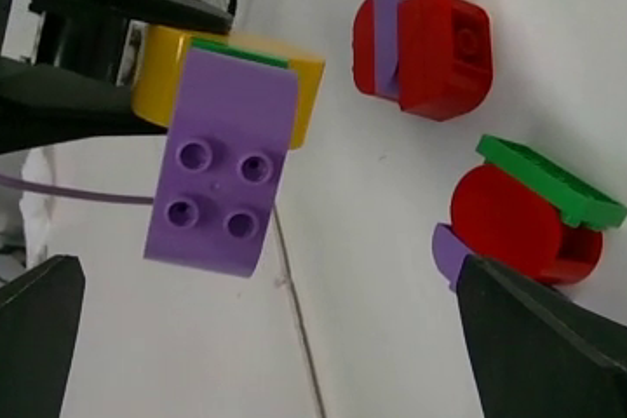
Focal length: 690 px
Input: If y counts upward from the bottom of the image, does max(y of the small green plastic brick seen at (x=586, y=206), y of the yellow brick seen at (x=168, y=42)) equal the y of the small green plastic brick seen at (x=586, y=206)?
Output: no
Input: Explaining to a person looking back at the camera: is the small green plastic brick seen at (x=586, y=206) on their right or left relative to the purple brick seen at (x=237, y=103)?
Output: left
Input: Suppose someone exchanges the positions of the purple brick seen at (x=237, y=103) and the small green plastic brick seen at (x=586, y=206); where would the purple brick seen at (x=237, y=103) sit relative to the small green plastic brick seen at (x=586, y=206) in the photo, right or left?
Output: right
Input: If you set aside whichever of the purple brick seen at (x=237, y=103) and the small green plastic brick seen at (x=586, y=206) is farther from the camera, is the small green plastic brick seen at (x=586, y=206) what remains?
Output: no
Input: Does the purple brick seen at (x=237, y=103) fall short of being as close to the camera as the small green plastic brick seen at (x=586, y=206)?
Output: no
